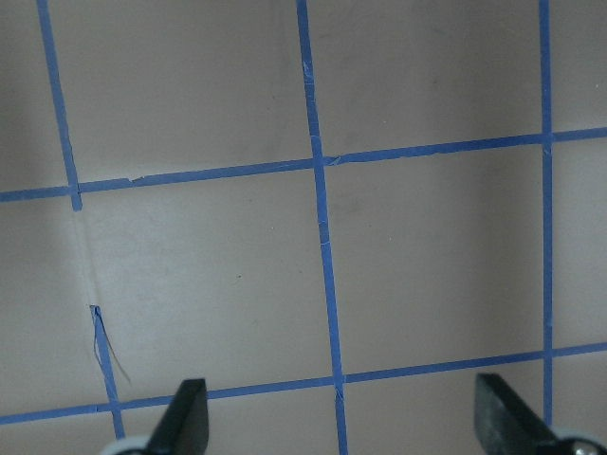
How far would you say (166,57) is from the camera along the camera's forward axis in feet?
1.39

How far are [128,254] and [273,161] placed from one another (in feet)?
0.59

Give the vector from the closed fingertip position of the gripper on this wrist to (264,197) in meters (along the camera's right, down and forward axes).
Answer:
(-0.054, -0.090, 0.295)

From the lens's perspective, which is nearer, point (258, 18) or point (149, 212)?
point (258, 18)

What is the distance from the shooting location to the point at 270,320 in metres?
0.48

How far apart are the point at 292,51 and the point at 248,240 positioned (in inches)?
7.63

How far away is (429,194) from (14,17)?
1.437ft

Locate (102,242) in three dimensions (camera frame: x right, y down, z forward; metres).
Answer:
(-0.208, 0.014, 0.455)

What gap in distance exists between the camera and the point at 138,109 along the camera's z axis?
432mm

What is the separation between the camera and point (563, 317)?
497 millimetres

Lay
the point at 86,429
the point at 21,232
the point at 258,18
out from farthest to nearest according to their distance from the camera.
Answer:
the point at 86,429
the point at 21,232
the point at 258,18

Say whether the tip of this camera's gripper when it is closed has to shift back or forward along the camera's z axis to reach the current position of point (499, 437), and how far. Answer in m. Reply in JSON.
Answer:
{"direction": "back", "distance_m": 0.034}

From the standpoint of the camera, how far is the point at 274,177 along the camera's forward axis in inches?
17.77

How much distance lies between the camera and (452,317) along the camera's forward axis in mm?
490

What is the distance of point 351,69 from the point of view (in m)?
0.43

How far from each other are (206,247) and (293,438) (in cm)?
24.6

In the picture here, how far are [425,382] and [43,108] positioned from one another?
496 millimetres

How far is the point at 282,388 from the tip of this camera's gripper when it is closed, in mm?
360

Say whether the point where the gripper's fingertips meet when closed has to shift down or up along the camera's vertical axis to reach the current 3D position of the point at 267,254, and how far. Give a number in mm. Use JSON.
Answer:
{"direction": "up", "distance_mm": 31}

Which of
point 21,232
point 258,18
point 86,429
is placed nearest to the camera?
point 258,18

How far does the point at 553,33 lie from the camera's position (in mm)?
437

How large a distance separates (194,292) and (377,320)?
7.94 inches

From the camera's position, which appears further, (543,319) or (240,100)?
(543,319)

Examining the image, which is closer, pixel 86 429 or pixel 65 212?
pixel 65 212

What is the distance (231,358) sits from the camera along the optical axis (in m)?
0.49

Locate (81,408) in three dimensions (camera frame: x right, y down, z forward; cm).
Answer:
(-24.8, 19.9, 48.8)

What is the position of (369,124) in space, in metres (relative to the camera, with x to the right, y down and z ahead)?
(0.066, -0.106, 0.446)
